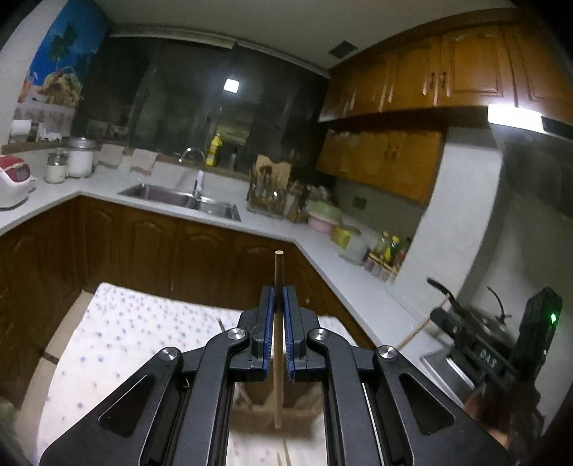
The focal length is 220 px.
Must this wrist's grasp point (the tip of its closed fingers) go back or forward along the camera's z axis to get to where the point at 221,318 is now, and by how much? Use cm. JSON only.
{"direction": "forward", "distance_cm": 44.2}

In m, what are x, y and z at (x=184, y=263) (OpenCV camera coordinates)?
(-0.557, 0.171, 1.266)

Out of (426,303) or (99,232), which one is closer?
(426,303)

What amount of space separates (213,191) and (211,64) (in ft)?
3.872

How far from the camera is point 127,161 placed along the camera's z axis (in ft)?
4.600

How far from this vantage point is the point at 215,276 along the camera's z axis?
4.417 ft

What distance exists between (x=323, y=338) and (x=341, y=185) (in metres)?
2.062

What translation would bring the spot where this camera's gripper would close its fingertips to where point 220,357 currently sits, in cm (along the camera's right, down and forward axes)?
(-1.8, 0.6, -6.7)

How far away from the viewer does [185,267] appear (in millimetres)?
1277

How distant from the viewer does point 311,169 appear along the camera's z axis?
1980 mm

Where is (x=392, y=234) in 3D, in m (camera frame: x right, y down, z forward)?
(0.755, -0.009, 1.294)

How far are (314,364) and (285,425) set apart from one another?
33.6 cm

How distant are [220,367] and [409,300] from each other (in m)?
1.021

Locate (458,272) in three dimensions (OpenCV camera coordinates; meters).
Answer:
(0.706, 0.142, 0.626)

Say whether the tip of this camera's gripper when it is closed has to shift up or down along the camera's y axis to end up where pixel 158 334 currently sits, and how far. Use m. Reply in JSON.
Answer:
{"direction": "down", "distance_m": 0.196}

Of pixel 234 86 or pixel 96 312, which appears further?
pixel 234 86

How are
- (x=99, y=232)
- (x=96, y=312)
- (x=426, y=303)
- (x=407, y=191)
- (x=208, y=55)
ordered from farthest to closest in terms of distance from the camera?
(x=208, y=55) > (x=99, y=232) > (x=407, y=191) > (x=426, y=303) > (x=96, y=312)

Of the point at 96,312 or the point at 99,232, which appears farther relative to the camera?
the point at 99,232

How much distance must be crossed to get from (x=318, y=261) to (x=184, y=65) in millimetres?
1940

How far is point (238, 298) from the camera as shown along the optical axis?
1.449m

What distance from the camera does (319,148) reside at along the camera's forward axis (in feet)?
6.418

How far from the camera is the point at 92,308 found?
0.385 meters

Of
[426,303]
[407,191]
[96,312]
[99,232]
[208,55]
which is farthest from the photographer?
[208,55]

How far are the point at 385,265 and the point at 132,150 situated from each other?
193.0 cm

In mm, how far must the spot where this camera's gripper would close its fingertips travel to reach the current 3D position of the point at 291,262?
1250

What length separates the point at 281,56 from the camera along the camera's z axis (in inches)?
60.08

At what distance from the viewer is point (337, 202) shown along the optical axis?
1.974 m
